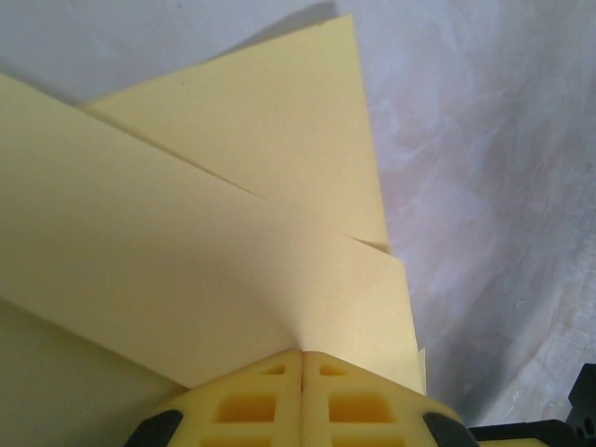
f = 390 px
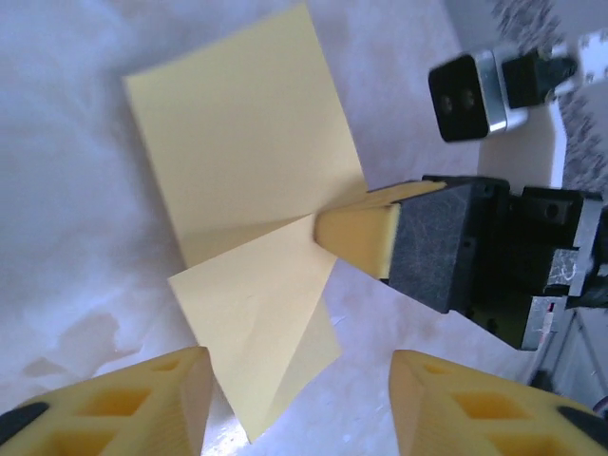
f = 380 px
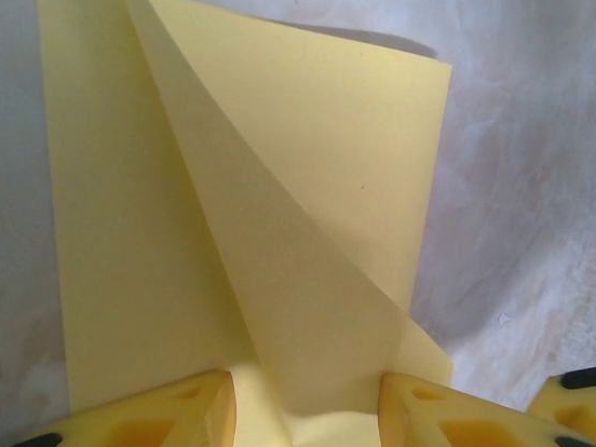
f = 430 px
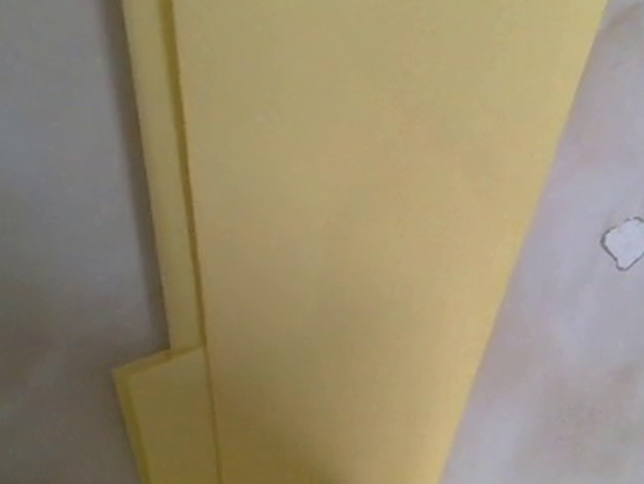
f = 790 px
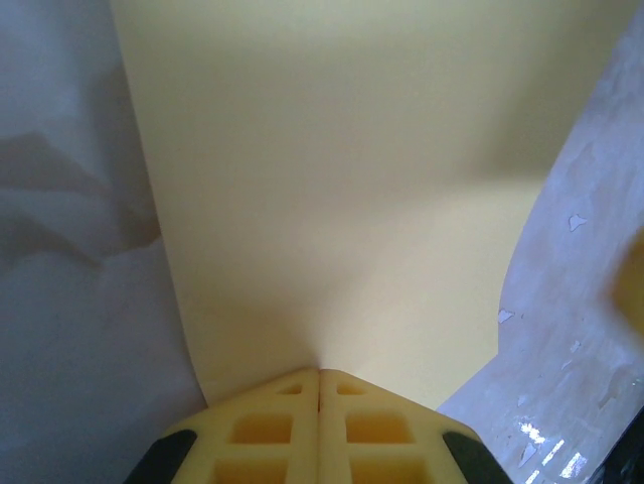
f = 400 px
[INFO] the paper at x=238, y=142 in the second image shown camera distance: 18.0 centimeters
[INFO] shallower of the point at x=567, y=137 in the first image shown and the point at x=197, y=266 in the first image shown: The point at x=197, y=266 in the first image shown
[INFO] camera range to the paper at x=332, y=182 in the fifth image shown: 8.0 centimeters
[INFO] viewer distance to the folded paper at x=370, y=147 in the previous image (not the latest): 7.9 centimeters
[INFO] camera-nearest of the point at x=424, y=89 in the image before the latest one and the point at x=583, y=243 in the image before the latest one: The point at x=424, y=89 in the image before the latest one
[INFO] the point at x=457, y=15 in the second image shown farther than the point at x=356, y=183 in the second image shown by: 41.5 centimeters
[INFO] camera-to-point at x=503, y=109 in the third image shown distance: 15.3 centimeters
